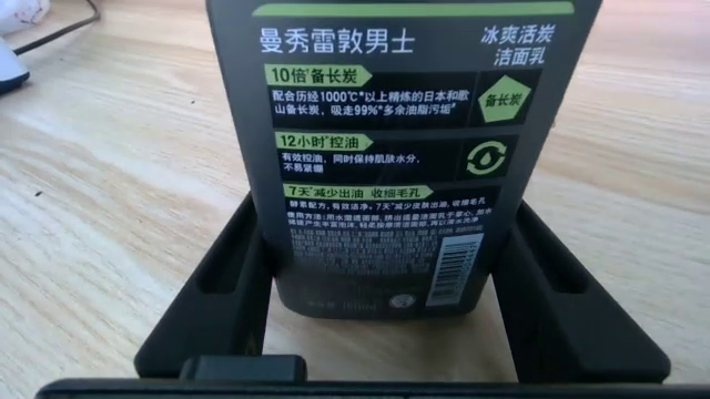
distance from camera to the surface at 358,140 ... 7.4 centimetres
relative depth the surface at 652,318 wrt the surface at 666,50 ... -12.6 centimetres
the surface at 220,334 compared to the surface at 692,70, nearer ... the surface at 220,334
